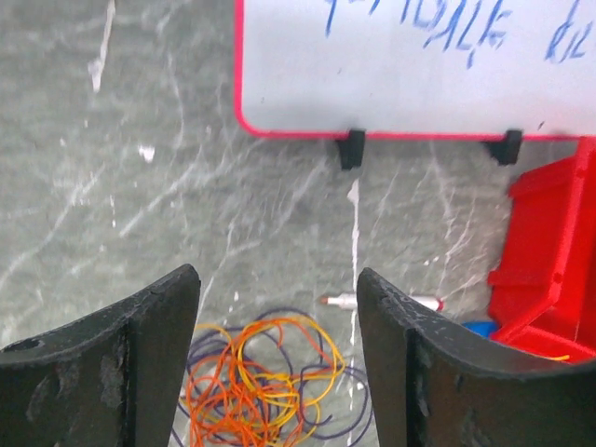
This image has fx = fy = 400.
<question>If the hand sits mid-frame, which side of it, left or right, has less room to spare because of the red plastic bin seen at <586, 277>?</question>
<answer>Right</answer>
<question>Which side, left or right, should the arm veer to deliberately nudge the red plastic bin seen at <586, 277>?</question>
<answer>Right</answer>
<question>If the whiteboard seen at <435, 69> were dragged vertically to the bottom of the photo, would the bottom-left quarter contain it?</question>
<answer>No</answer>
